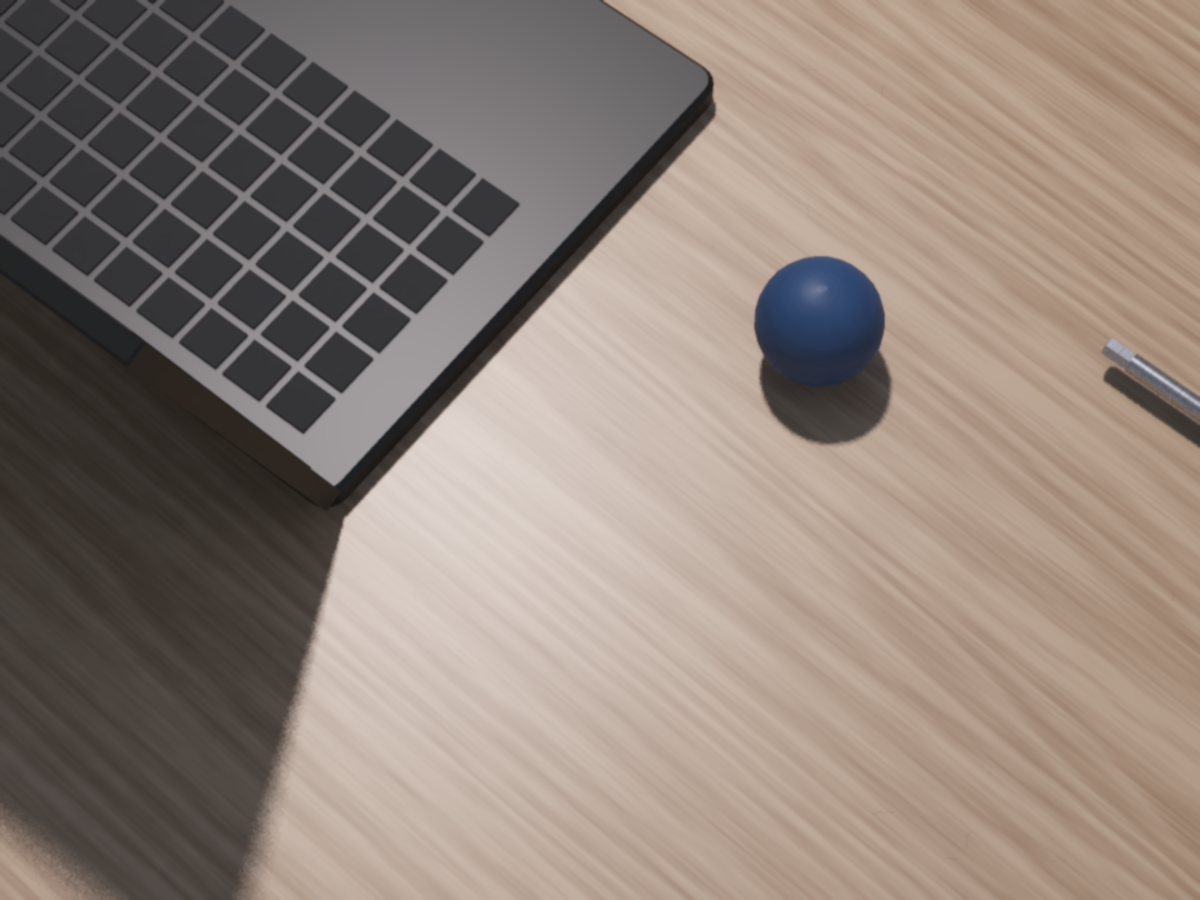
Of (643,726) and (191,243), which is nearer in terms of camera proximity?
(643,726)

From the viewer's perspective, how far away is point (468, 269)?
991 mm

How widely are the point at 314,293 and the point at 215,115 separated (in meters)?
0.080

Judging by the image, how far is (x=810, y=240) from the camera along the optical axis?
101.1cm

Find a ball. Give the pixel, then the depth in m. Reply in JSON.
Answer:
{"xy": [819, 321], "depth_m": 0.950}

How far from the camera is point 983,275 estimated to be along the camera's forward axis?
1005 mm

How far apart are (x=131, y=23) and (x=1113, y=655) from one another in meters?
0.401

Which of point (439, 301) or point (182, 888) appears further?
point (439, 301)

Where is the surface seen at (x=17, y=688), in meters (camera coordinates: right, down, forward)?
(-0.183, 0.075, 0.935)

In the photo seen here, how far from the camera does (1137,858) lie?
0.911m

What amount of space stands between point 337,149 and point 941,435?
22.7 centimetres

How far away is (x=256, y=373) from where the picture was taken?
972 mm

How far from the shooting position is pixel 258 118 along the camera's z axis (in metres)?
1.016

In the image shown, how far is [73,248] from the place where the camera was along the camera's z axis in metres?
0.993

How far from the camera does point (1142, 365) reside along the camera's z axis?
974mm

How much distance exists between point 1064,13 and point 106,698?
1.356ft

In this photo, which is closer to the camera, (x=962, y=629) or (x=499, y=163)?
(x=962, y=629)

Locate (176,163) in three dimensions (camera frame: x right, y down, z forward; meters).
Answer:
(-0.144, -0.097, 1.008)
